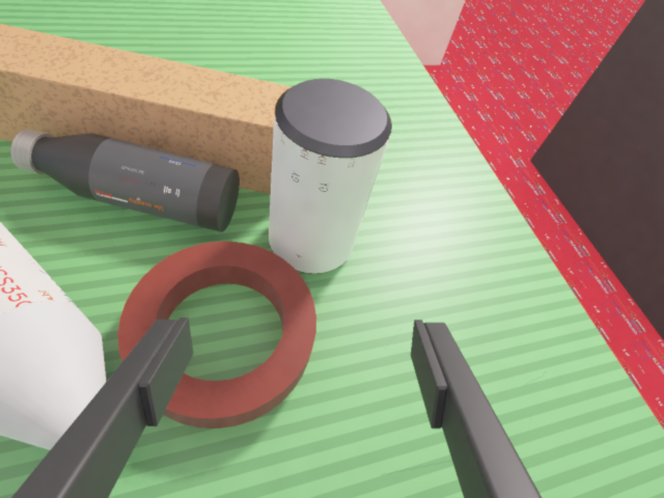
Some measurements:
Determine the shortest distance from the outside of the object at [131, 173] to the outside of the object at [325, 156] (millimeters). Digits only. 32
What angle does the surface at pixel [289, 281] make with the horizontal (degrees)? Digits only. 0
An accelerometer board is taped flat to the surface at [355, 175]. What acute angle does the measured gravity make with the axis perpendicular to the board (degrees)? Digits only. 90
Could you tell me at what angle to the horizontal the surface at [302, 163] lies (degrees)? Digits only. 90
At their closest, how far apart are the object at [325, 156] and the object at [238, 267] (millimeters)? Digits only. 8
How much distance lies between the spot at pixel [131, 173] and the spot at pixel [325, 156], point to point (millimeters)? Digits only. 150
